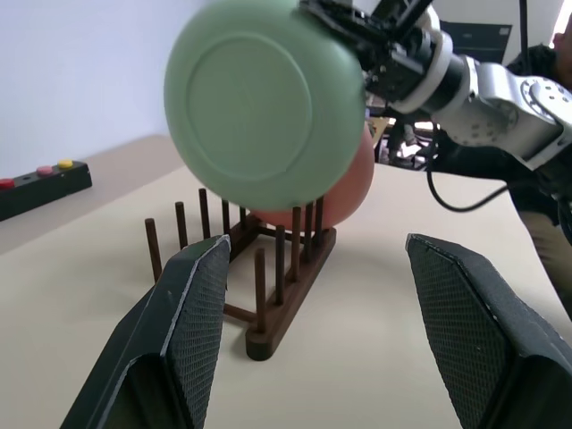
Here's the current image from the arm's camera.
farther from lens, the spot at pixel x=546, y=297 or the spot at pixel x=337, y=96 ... the spot at pixel x=546, y=297
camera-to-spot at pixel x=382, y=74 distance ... 274 mm
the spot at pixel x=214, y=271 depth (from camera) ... 90 mm
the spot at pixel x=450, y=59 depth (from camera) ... 273 mm
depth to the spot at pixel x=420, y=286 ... 97 mm
